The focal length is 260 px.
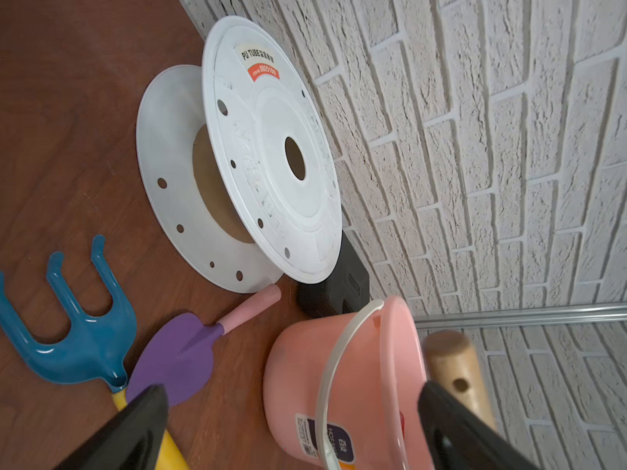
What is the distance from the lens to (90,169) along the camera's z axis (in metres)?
0.21

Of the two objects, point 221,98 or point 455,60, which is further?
point 455,60

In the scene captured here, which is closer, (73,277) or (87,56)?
(73,277)

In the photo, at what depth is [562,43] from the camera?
0.37 meters

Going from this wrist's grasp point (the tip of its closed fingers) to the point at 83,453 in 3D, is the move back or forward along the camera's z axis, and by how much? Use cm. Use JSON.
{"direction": "back", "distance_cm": 3.6}

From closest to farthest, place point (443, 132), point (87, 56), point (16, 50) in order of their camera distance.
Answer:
point (16, 50) → point (87, 56) → point (443, 132)

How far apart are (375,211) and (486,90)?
25.9 centimetres

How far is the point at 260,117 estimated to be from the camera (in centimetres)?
28.2

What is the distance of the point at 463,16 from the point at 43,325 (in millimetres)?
529

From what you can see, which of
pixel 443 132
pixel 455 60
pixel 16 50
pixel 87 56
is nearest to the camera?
pixel 16 50

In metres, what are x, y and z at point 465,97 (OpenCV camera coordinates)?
(0.227, -0.194, 0.423)

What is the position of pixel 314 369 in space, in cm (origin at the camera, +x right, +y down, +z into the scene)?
(0.0, 14.5, 30.0)

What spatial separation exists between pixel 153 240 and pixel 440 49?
17.06 inches

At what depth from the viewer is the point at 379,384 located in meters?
0.26

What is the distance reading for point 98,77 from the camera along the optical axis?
231mm

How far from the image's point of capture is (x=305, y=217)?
0.33 meters

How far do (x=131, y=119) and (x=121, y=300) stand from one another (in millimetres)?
166

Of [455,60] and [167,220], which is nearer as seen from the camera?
[167,220]

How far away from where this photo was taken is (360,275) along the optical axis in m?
0.59

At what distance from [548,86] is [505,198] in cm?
18.2

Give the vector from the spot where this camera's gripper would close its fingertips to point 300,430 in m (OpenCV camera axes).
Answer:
(-0.008, 0.155, 0.200)

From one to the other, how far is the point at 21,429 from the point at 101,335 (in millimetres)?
62

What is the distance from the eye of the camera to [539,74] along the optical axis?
39.6 cm

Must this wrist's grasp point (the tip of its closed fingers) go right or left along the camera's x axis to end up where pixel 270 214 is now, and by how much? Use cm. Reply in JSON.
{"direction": "left", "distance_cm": 3.7}

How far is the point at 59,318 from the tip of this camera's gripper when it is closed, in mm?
192

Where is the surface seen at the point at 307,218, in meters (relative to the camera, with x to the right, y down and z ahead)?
(-0.010, -0.018, 0.334)

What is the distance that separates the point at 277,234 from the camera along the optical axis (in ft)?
0.87
